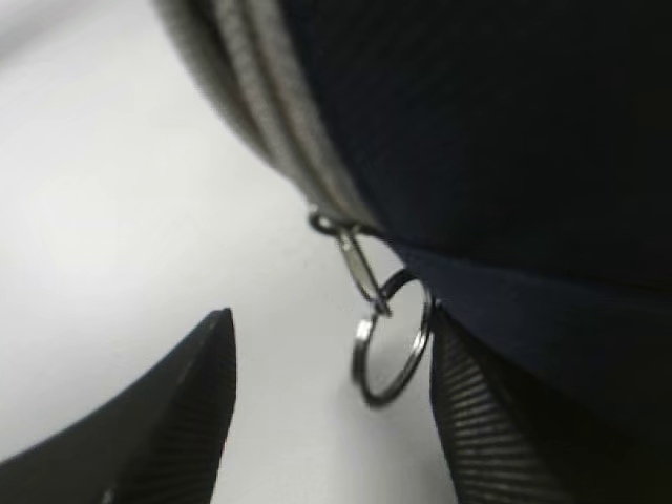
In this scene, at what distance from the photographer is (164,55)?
0.318m

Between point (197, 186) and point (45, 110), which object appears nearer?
point (197, 186)

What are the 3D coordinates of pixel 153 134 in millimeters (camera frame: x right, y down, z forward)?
(-99, -52, 277)

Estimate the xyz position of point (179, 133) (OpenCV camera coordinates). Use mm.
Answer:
(-83, -52, 270)

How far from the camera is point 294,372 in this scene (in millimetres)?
177

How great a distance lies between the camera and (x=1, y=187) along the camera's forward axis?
0.296 meters

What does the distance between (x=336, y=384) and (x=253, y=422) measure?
3.1 centimetres

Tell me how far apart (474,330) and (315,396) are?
0.090 meters

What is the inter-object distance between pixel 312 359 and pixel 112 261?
113mm

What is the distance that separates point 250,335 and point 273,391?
0.079ft

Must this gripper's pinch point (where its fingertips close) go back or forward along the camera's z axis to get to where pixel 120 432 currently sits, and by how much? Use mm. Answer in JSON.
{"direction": "back", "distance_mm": 50}

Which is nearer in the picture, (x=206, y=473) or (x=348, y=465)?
(x=206, y=473)

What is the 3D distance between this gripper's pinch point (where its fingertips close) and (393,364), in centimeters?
5.2

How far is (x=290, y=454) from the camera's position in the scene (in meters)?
0.162

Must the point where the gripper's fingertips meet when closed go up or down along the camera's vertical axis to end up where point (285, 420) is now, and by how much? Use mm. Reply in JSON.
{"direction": "down", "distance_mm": 36}

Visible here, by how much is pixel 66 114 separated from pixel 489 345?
0.309 metres

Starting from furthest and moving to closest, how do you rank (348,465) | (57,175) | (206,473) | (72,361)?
1. (57,175)
2. (72,361)
3. (348,465)
4. (206,473)

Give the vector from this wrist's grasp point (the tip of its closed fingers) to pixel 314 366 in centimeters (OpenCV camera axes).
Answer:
(-0.7, 2.0, 5.4)

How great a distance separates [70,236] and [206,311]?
0.098 meters

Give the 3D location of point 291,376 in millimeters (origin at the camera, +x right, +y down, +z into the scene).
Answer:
(-16, 49, 176)

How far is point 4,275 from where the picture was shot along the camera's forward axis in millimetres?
253

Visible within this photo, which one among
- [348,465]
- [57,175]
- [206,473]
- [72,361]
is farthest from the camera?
[57,175]

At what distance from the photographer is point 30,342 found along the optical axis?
8.79 inches

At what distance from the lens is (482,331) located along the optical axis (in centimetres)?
9.0

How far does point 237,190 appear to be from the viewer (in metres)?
0.233

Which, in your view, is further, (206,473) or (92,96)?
(92,96)

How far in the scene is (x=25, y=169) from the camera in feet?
0.980
